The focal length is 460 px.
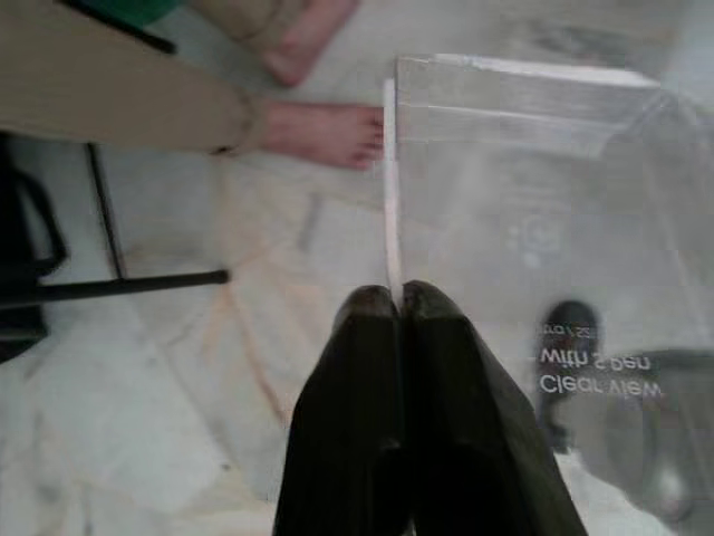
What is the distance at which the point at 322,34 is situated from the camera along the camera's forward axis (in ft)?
2.208

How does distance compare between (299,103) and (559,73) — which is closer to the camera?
(559,73)

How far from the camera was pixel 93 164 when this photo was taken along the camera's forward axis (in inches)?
25.75

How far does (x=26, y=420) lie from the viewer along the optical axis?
90.5 centimetres

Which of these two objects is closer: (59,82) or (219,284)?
(59,82)

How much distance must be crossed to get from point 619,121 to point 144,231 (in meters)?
0.837

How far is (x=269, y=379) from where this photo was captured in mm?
750

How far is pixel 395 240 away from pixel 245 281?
702 millimetres

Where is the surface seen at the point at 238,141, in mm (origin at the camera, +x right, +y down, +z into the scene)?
(-161, -164, 599)

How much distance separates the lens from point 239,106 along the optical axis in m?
0.572

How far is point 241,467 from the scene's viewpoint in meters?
0.773

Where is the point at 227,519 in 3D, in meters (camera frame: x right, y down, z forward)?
(-0.233, 0.448, 0.789)

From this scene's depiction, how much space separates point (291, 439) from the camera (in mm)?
62

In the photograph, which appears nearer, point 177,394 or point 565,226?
point 565,226

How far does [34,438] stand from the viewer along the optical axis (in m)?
0.900

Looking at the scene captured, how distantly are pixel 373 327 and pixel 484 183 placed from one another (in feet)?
0.354

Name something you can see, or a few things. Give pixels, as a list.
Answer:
- clear plastic box [524, 201]
